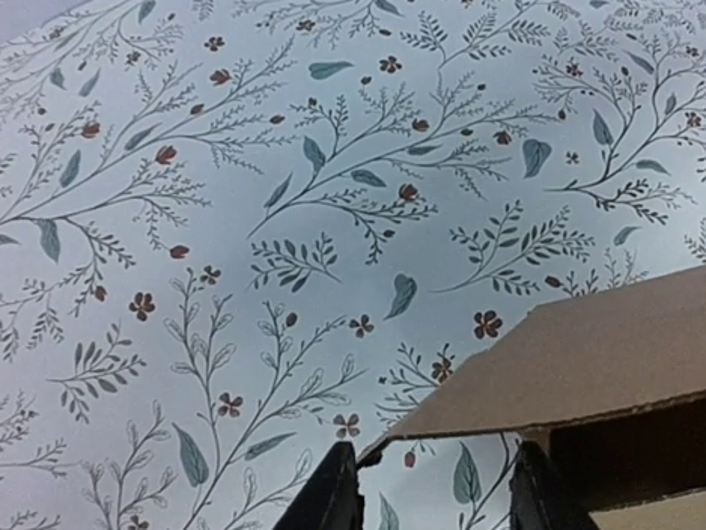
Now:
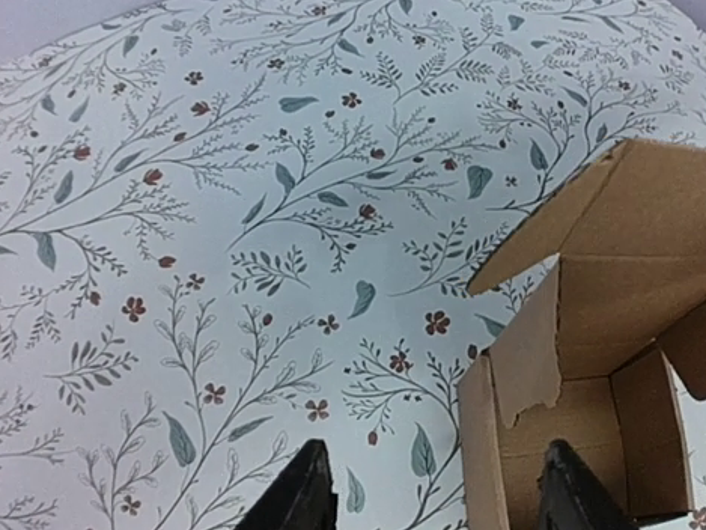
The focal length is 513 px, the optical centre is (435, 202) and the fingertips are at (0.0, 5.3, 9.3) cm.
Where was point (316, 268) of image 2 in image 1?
[349, 260]
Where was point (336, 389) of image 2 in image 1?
[369, 402]
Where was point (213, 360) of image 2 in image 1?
[228, 366]
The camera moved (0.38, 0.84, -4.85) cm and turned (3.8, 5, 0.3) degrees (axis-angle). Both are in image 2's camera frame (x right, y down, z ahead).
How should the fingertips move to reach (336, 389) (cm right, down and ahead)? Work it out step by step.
In image 1: (369, 402)
Lens distortion: small
Without the rotation = (369, 402) rotated by (-3.8, -5, -0.3) degrees = (321, 446)
Parallax in y = 446 - 389 = 57 px
Pixels from centre = 446 - 202 = 244 px
Depth = (focal length * move down - pixels from centre * move ahead) / parallax = (513 * 0.84 - 244 * (-4.85)) / 57 = (430.92 - (-1183.4)) / 57 = 1614.32 / 57 = 28.3 cm
Right of the camera: about -5.8 cm
Down from the camera: about 10.9 cm
From the fingertips = (right, down, depth) - fingertips = (-5.8, 10.9, 28.3) - (0.0, 5.3, 9.3) = (-5.8, 5.6, 19.0) cm
Would the fingertips close on that exact spot? no
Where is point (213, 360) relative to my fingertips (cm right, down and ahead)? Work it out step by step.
In image 1: (228, 366)
Lens distortion: noticeable, but triangulation still works here
Without the rotation = (228, 366) rotated by (-3.8, -5, -0.3) degrees = (169, 413)
Parallax in y = 413 - 360 = 53 px
Pixels from centre = 413 - 202 = 211 px
Depth = (focal length * move down - pixels from centre * move ahead) / parallax = (513 * 0.84 - 211 * (-4.85)) / 53 = (430.92 - (-1023.35)) / 53 = 1454.27 / 53 = 27.4 cm
Right of the camera: about -13.1 cm
Down from the camera: about 9.3 cm
From the fingertips = (right, down, depth) - fingertips = (-13.1, 9.3, 27.4) - (0.0, 5.3, 9.3) = (-13.1, 4.0, 18.1) cm
Would the fingertips close on that exact spot? no
